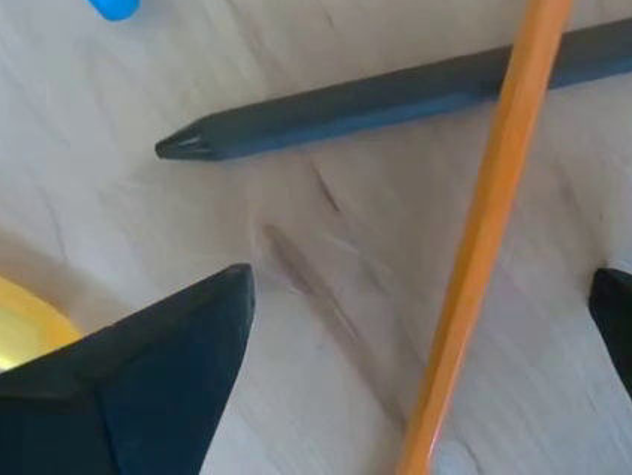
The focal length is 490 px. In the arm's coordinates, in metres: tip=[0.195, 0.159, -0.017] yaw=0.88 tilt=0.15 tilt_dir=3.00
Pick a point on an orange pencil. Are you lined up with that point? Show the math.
Orange pencil: pixel (490, 221)
Where the gripper would land: (427, 286)
Error right in the image ≈ 0.011 m
Error up in the image ≈ 0.020 m
Image right, in the arm's axes = (cos(yaw), sin(yaw)) = (cos(0.88), sin(0.88)) = (0.637, 0.771)
Image up, in the arm's axes = (-sin(yaw), cos(yaw)) = (-0.771, 0.637)
Move = error right × image right + error up × image up = 0.011 × (0.637, 0.771) + 0.020 × (-0.771, 0.637) = (-0.008, 0.021) m
Goal = tip + move = (0.195, 0.159) + (-0.008, 0.021) = (0.187, 0.180) m
Distance to move = √((-0.008)² + 0.021²) = 0.022 m
Lined up (within 0.02 m)? 0.022 ≥ 0.02, so no
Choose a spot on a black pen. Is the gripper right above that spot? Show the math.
Black pen: pixel (397, 92)
Where the gripper would land: (427, 286)
Error right in the image ≈ -0.007 m
Error up in the image ≈ 0.043 m
Image right, in the arm's axes = (cos(yaw), sin(yaw)) = (cos(0.88), sin(0.88)) = (0.637, 0.771)
Image up, in the arm's axes = (-sin(yaw), cos(yaw)) = (-0.771, 0.637)
Move = error right × image right + error up × image up = -0.007 × (0.637, 0.771) + 0.043 × (-0.771, 0.637) = (-0.038, 0.022) m
Goal = tip + move = (0.195, 0.159) + (-0.038, 0.022) = (0.157, 0.181) m
Distance to move = √((-0.038)² + 0.022²) = 0.044 m
Lined up (within 0.02 m)? 0.044 ≥ 0.02, so no
